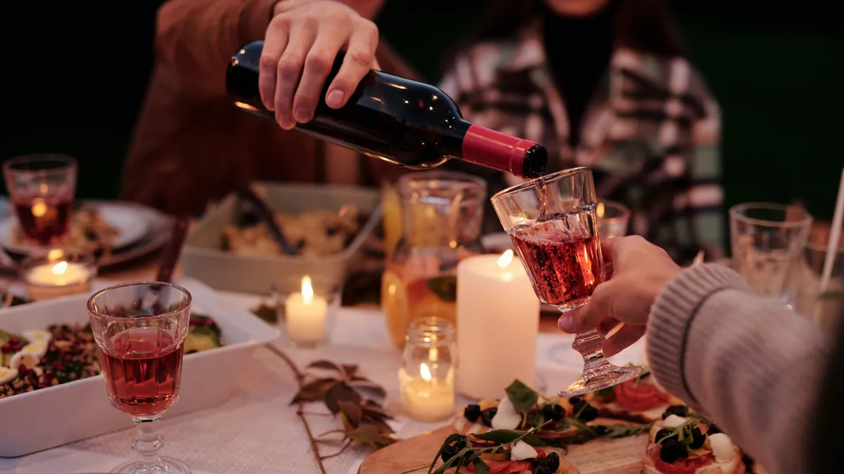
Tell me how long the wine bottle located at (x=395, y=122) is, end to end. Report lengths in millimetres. 269
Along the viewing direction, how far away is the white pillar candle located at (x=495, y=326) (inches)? 46.3
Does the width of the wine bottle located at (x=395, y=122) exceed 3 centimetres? Yes
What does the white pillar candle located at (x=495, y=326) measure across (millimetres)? 72
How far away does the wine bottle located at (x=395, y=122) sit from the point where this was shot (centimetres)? 105.9
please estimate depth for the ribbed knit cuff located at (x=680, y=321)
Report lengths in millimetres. 881
